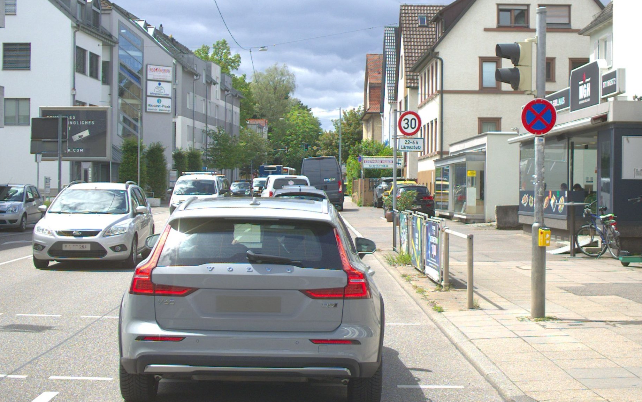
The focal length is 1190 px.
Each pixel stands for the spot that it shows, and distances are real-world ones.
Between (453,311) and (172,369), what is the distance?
7600 millimetres

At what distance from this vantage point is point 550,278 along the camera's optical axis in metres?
19.3

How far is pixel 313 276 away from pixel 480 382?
280cm

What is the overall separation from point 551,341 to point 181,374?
5444mm

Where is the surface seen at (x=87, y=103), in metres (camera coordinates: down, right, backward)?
(-5.71, -13.74, -70.31)

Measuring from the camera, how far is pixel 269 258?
9.25 metres

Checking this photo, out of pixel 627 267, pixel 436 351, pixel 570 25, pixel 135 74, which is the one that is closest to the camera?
pixel 436 351

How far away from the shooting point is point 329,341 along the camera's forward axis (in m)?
7.56

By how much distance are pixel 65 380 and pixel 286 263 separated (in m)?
2.00

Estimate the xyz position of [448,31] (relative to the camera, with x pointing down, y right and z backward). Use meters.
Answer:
(-8.76, 6.66, -62.22)

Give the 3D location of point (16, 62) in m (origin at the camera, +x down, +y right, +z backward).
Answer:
(-8.07, -17.89, -70.21)

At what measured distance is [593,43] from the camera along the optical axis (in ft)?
185

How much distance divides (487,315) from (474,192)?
2766 centimetres

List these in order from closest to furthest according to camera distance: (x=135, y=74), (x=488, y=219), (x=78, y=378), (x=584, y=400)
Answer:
(x=584, y=400)
(x=78, y=378)
(x=488, y=219)
(x=135, y=74)

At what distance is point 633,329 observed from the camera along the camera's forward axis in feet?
41.3

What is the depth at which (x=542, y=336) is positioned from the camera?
12128mm

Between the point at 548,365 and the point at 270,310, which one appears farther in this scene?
the point at 548,365

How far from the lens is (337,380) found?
24.6 ft

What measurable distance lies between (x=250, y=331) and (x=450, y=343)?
510cm

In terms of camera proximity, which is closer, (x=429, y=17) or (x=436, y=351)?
(x=436, y=351)

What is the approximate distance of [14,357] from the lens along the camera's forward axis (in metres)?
10.6

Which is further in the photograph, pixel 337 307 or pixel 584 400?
pixel 584 400

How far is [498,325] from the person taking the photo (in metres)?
13.2
